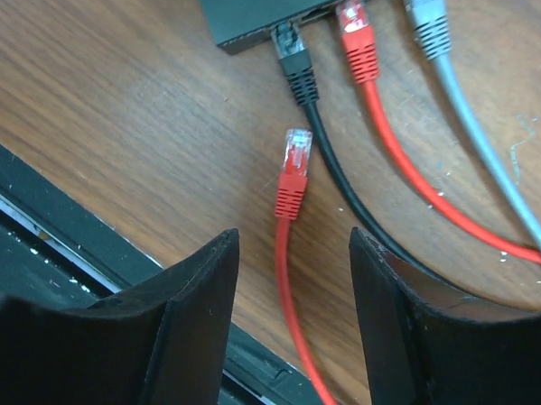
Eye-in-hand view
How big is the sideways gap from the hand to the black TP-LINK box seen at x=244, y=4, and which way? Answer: 1.9cm left
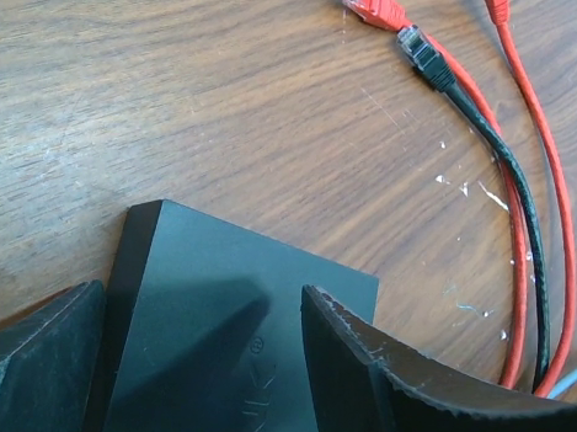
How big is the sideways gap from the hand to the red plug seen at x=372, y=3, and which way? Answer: 7.8cm right
